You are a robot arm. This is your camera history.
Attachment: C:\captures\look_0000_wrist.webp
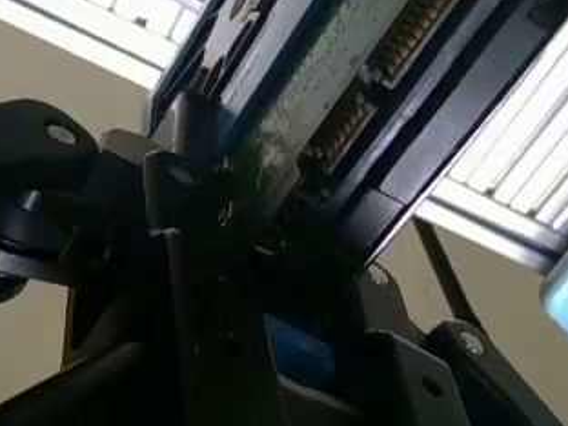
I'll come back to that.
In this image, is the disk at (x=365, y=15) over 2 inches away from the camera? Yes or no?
yes
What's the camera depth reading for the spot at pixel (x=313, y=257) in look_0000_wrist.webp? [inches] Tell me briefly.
About 4.7 inches from the camera.
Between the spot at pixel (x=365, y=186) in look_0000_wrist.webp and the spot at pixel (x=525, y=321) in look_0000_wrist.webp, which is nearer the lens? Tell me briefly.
The spot at pixel (x=365, y=186) in look_0000_wrist.webp, by the look of it.
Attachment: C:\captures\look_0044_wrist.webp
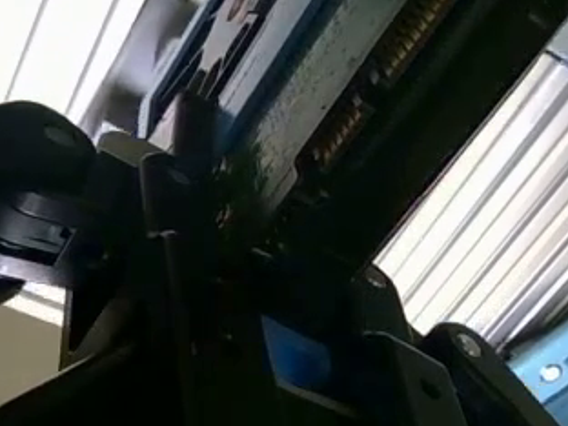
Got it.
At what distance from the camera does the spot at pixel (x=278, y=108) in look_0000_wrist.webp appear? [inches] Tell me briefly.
Somewhere near 5.1 inches.
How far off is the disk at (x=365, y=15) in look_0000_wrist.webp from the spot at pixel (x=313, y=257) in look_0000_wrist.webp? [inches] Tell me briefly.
It's about 1.6 inches.
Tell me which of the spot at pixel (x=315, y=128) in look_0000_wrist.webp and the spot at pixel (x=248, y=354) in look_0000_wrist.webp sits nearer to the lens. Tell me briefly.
It's the spot at pixel (x=248, y=354) in look_0000_wrist.webp.
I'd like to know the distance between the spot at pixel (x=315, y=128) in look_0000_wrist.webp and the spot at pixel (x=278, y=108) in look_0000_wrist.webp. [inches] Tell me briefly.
That's roughly 0.7 inches.
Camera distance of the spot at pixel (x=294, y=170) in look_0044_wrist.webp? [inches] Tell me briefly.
It's roughly 4.4 inches from the lens.
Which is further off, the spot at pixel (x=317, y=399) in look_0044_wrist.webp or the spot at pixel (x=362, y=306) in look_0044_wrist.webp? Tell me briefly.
The spot at pixel (x=362, y=306) in look_0044_wrist.webp is the farther one.
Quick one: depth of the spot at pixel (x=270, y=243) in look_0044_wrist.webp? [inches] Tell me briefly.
4.5 inches from the camera.
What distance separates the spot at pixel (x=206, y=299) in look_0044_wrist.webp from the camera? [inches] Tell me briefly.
The depth is 3.6 inches.
